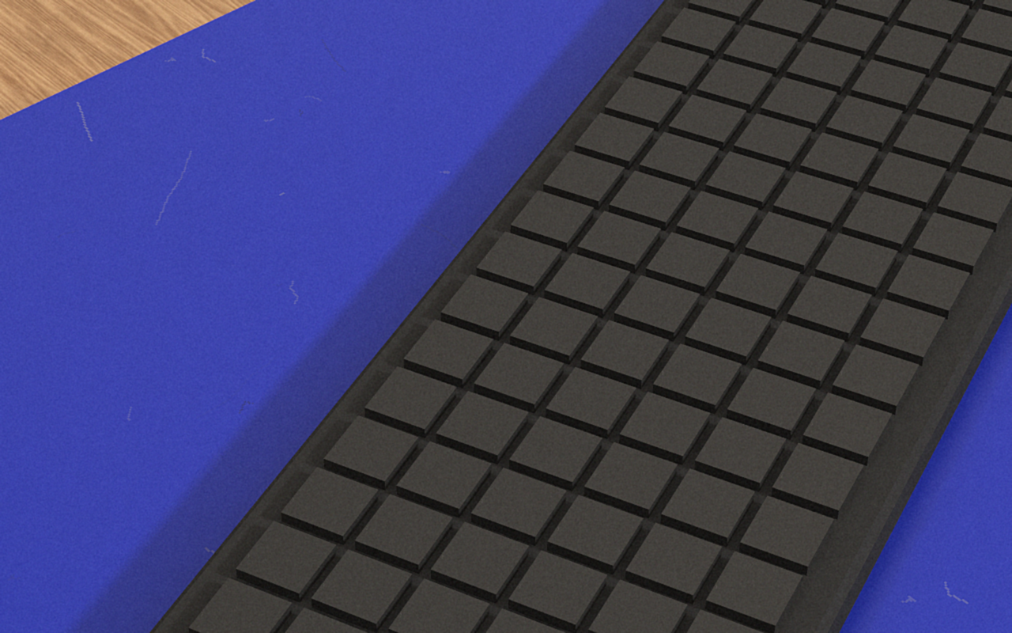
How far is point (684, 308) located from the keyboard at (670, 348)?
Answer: 12 millimeters.
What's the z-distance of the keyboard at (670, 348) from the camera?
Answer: 568 millimeters.
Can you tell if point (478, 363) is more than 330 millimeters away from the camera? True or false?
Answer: True.
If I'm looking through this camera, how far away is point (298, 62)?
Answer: 682 millimeters.
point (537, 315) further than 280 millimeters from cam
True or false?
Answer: True.
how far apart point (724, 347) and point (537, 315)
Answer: 47 millimeters.
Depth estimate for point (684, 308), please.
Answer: 575 millimeters.
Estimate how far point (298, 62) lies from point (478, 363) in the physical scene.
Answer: 157 millimeters.
